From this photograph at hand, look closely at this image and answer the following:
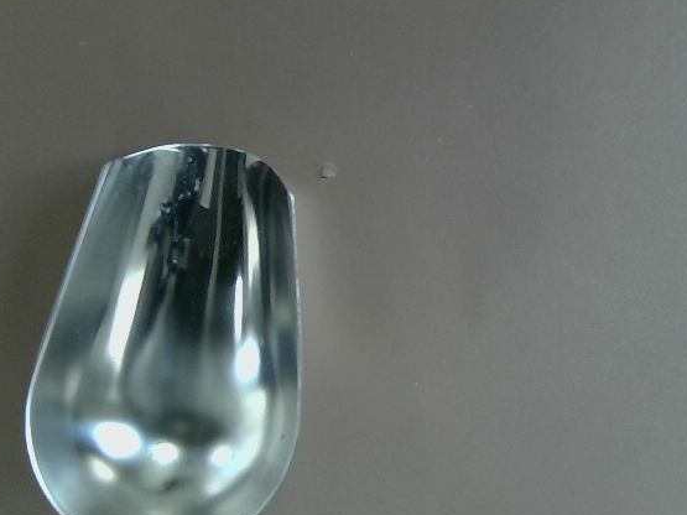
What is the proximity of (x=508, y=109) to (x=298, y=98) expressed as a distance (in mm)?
82

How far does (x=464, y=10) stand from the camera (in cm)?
21.9

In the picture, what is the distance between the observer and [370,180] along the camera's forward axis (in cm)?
22.9

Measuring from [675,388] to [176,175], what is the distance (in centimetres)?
22.3

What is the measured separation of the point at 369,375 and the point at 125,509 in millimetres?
123

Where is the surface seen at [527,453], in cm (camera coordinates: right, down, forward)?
(7.9, 8.4, 24.2)

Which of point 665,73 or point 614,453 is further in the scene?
point 614,453

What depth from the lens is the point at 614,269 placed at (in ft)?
0.759

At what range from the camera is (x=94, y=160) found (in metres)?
0.233

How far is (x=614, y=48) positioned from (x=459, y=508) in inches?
7.87

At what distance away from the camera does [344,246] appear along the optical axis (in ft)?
0.762

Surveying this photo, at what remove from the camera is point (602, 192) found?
0.227m

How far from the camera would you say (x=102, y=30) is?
8.71 inches

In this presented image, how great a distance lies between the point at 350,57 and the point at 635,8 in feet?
0.363

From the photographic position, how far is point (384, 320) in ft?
0.772

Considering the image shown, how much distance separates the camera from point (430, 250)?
0.232 meters

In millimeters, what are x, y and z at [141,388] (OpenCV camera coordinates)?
(-85, 55, 244)

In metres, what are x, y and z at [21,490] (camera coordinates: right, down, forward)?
(-0.144, 0.105, 0.258)

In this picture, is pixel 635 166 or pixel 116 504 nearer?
pixel 635 166

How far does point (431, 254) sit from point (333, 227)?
0.041 meters

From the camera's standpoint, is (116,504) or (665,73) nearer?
(665,73)
